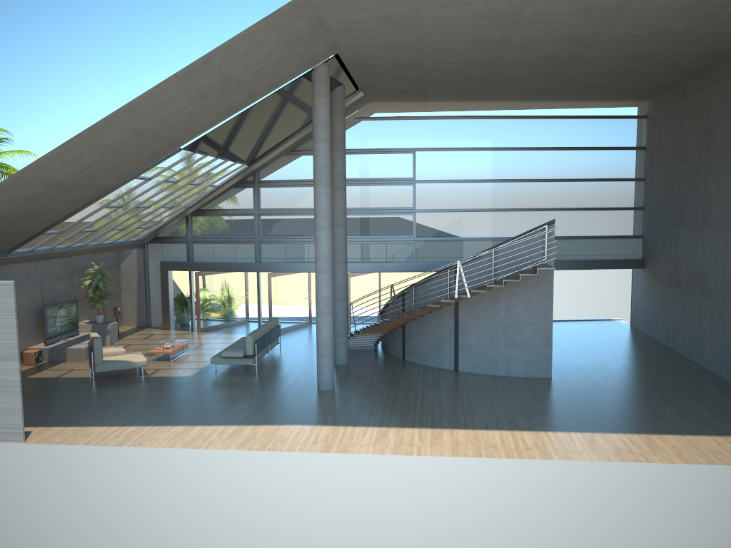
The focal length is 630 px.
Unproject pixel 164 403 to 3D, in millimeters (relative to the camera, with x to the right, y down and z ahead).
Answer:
(-4097, 2642, 12907)

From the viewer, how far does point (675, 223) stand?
1723cm

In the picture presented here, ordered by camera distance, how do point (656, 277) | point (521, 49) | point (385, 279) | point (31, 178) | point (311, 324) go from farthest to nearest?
point (385, 279)
point (311, 324)
point (656, 277)
point (521, 49)
point (31, 178)

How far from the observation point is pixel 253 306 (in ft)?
85.5

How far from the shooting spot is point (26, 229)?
13393mm

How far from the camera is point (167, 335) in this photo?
2018cm

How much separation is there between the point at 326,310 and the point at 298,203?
278 inches

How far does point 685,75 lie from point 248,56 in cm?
1120

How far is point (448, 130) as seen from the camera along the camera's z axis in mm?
19334

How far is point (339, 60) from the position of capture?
13.5m

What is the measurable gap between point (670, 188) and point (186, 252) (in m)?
14.8

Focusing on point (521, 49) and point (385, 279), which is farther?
point (385, 279)

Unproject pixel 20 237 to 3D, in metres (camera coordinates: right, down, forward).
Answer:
(-7.49, -0.78, 13.74)

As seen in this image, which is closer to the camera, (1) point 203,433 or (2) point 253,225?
(1) point 203,433

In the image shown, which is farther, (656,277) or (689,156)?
(656,277)

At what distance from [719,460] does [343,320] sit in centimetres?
882

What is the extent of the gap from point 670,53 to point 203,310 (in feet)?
49.1

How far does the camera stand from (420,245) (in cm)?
1964

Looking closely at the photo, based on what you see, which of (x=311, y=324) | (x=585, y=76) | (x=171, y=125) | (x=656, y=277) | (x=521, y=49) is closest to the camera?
(x=171, y=125)

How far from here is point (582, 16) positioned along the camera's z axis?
35.4 ft

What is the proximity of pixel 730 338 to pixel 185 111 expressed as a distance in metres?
12.5

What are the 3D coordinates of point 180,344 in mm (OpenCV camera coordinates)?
(-5096, 1954, 17415)

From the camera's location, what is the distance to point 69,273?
18670mm
